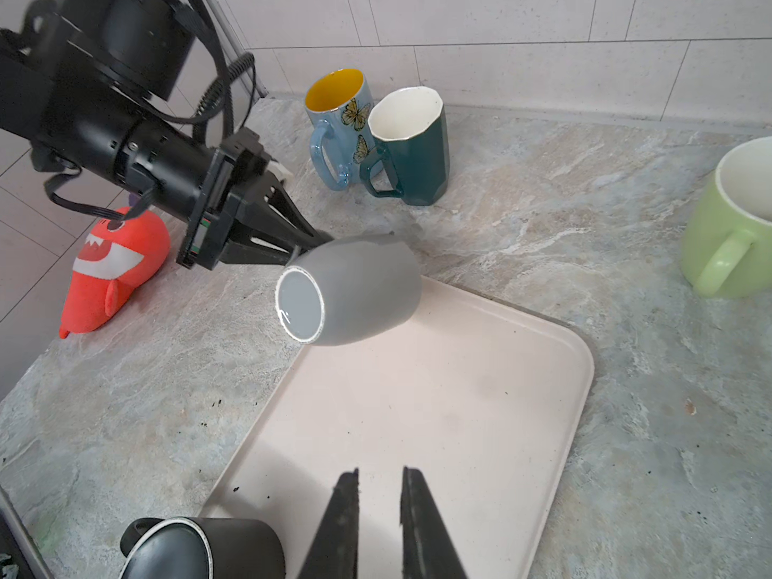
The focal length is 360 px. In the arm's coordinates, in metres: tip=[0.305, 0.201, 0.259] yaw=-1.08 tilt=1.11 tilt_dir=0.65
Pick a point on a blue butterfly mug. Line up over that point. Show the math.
Blue butterfly mug: at (338, 115)
Going straight down, the gripper lands at: (465, 536)
Offset right in the image ~ -0.082 m
Offset up in the image ~ 0.400 m
Image right, in the arm's axes = (cos(yaw), sin(yaw)) = (cos(-1.08), sin(-1.08)) = (0.471, -0.882)
Image up, in the arm's axes = (-sin(yaw), cos(yaw)) = (0.882, 0.471)
Move = offset right * image right + offset up * image up = -0.082 * (0.471, -0.882) + 0.400 * (0.882, 0.471) = (0.314, 0.261) m
Goal = tip + move = (0.305, 0.201) + (0.314, 0.261) = (0.619, 0.462) m
Length of the move = sqrt(0.314**2 + 0.261**2) = 0.408 m
Lined up already (within 0.02 m)? 0.408 >= 0.02, so no
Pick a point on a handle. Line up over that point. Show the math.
Handle: at (739, 241)
Going straight down, the gripper lands at: (465, 536)
Offset right in the image ~ 0.214 m
Offset up in the image ~ 0.148 m
Image right, in the arm's axes = (cos(yaw), sin(yaw)) = (cos(-1.08), sin(-1.08)) = (0.471, -0.882)
Image up, in the arm's axes = (-sin(yaw), cos(yaw)) = (0.882, 0.471)
Move = offset right * image right + offset up * image up = 0.214 * (0.471, -0.882) + 0.148 * (0.882, 0.471) = (0.231, -0.119) m
Goal = tip + move = (0.305, 0.201) + (0.231, -0.119) = (0.536, 0.082) m
Length of the move = sqrt(0.231**2 + (-0.119)**2) = 0.260 m
Lined up already (within 0.02 m)? 0.260 >= 0.02, so no
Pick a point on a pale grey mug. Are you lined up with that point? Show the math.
Pale grey mug: at (349, 287)
Going straight down, the gripper lands at: (465, 536)
Offset right in the image ~ -0.045 m
Offset up in the image ~ 0.130 m
Image right, in the arm's axes = (cos(yaw), sin(yaw)) = (cos(-1.08), sin(-1.08)) = (0.471, -0.882)
Image up, in the arm's axes = (-sin(yaw), cos(yaw)) = (0.882, 0.471)
Move = offset right * image right + offset up * image up = -0.045 * (0.471, -0.882) + 0.130 * (0.882, 0.471) = (0.093, 0.101) m
Goal = tip + move = (0.305, 0.201) + (0.093, 0.101) = (0.398, 0.302) m
Length of the move = sqrt(0.093**2 + 0.101**2) = 0.137 m
Lined up (within 0.02 m)? 0.137 >= 0.02, so no
